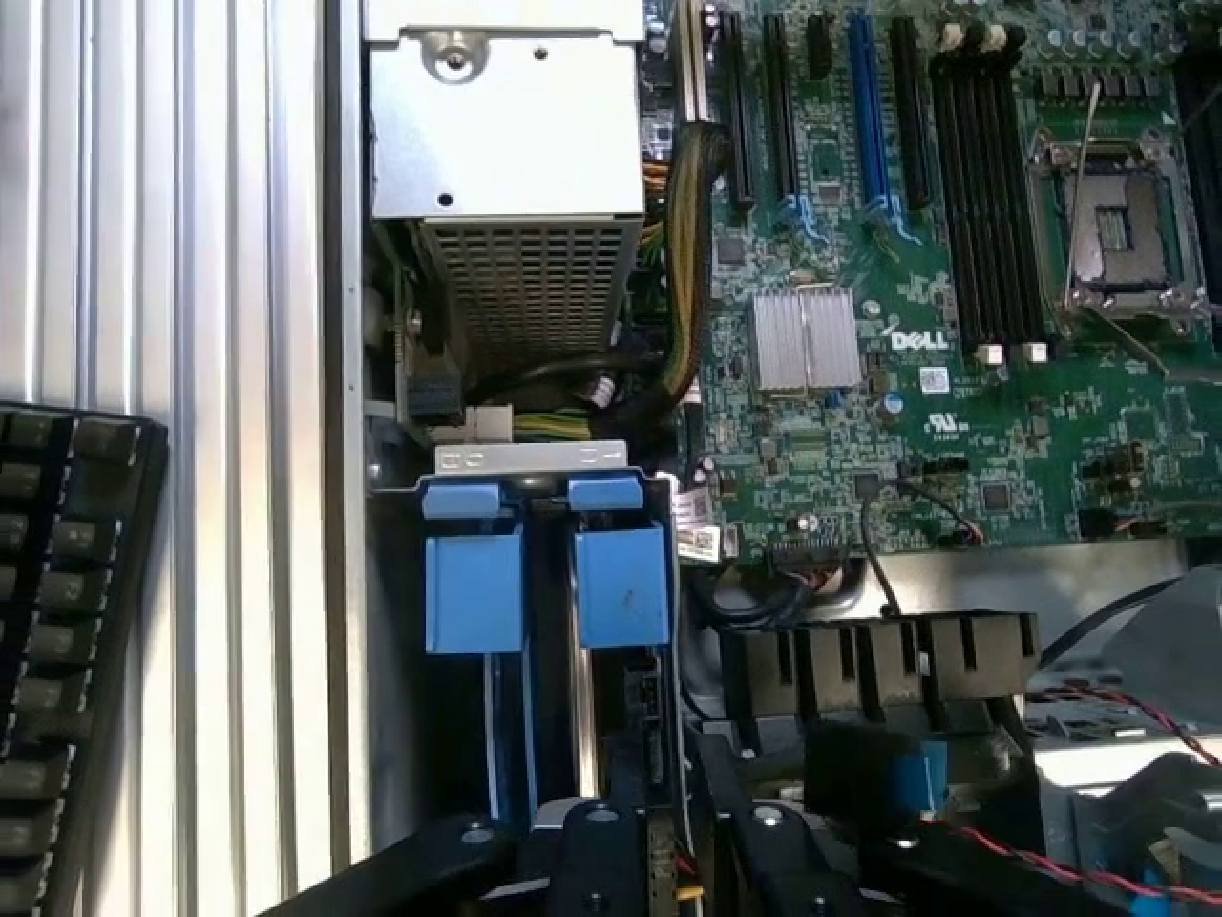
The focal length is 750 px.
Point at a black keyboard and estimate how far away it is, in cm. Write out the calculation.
Location: (83, 476)
Opposite edges: (84, 413), (84, 860)
Size in pixels = 860 - 413 = 447 px
Real size ≈ 17.4 cm
Depth = focal length * real size / size in pixels = 750 * 17.4 / 447 = 29.2 cm
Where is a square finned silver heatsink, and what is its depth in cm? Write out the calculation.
Location: (808, 325)
Opposite edges: (755, 345), (855, 335)
Size in pixels = sqrt((855 - 755)^2 + (345 - 335)^2) = 100 px
Real size ≈ 4.2 cm
Depth = focal length * real size / size in pixels = 750 * 4.2 / 100 = 31.5 cm
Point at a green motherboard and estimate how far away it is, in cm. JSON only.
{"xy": [1083, 438], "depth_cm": 32.9}
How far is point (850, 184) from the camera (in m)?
0.333
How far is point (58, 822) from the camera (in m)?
0.275
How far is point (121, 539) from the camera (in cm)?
29.1
